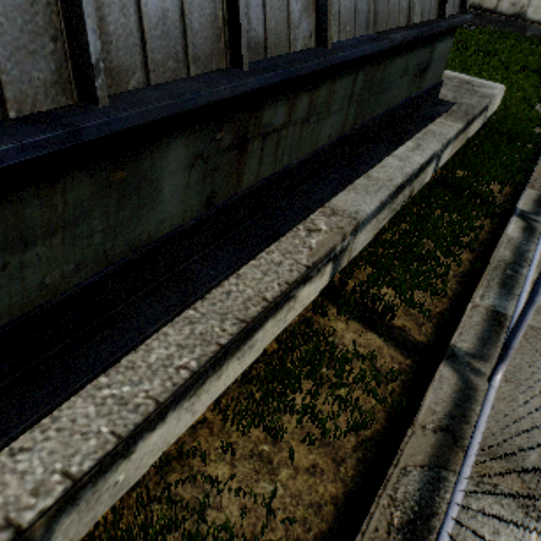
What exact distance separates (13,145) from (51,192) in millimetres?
630

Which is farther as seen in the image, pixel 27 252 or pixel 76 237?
pixel 76 237

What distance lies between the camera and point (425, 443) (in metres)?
4.09

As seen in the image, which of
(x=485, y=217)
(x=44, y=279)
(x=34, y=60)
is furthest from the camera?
(x=485, y=217)

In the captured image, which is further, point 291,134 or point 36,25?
point 291,134

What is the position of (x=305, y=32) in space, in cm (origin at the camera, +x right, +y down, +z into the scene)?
(31, -213, 495)

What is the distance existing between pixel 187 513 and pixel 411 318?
304cm

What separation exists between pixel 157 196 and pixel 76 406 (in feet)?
4.84

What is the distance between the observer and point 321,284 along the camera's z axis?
5416mm

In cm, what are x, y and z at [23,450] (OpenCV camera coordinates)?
(-128, 92, 292)

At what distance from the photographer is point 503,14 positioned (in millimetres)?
24074

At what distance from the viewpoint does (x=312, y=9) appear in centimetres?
498

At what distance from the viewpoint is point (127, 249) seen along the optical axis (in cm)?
381

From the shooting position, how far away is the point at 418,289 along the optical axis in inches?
240

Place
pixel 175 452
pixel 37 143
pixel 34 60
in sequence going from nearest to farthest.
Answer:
pixel 37 143
pixel 34 60
pixel 175 452

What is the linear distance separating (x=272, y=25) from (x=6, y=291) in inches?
115

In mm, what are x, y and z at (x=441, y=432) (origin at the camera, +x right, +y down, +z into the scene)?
(1239, 1172, 4206)

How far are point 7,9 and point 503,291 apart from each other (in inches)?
207

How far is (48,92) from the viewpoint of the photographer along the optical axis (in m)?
2.75

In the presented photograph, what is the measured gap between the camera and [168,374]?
11.6 ft

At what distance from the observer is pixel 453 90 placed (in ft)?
37.2

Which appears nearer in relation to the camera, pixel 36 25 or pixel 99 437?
pixel 36 25

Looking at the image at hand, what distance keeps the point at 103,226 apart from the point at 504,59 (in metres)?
18.1
